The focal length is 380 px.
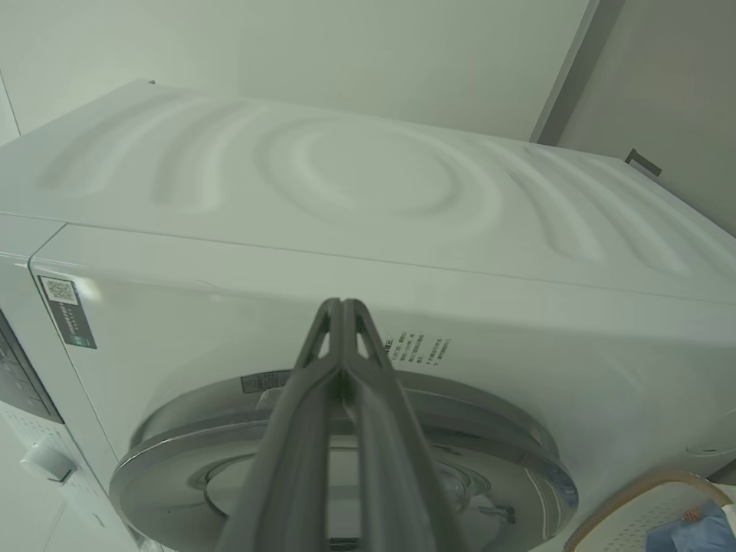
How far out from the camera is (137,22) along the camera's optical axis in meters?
0.649

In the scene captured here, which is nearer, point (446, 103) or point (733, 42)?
point (733, 42)

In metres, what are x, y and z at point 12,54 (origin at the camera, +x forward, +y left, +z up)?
(0.656, 0.706, 0.443)

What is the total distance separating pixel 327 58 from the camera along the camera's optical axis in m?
0.707

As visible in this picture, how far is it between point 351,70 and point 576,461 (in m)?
0.706

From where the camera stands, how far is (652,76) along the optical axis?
70.9cm

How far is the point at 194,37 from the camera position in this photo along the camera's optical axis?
0.671 metres

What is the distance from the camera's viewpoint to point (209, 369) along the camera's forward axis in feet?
0.934

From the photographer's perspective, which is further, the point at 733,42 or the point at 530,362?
the point at 733,42

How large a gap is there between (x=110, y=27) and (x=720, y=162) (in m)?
1.029

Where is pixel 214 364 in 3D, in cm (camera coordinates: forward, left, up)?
(28.2, 11.9, -6.8)

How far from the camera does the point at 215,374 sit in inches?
11.31

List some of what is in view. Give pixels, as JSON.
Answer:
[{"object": "ctrl panel", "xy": [4, 357]}]

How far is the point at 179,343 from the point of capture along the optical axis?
267 mm

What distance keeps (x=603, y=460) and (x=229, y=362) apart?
36.3 cm

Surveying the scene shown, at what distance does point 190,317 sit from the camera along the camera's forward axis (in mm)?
252

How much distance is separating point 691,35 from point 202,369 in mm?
880

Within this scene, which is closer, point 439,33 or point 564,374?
point 564,374
